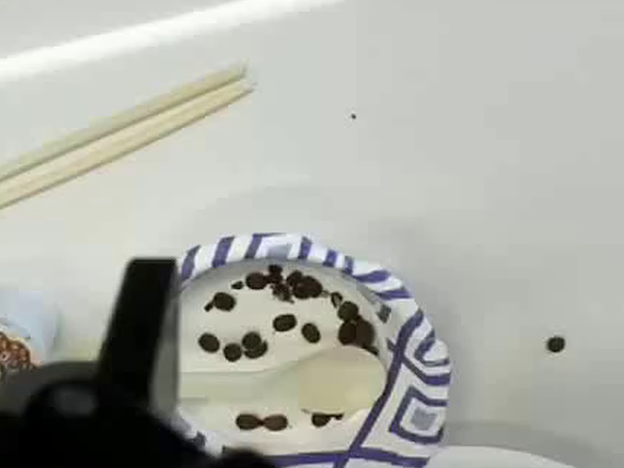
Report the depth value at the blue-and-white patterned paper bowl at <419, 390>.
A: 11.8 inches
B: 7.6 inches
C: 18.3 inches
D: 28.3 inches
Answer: C
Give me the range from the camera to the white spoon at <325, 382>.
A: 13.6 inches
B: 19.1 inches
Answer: B
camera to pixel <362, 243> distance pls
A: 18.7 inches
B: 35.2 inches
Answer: A
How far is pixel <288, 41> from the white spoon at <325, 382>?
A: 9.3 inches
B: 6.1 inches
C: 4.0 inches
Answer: B
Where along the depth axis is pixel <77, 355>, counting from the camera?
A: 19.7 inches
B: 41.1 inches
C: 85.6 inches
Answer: A
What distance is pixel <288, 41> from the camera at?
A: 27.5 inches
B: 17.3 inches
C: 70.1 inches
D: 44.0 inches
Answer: B
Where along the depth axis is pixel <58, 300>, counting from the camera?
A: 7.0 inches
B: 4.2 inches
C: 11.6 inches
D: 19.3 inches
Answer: D
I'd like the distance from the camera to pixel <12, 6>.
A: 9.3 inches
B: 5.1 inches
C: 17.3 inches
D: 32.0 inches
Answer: C
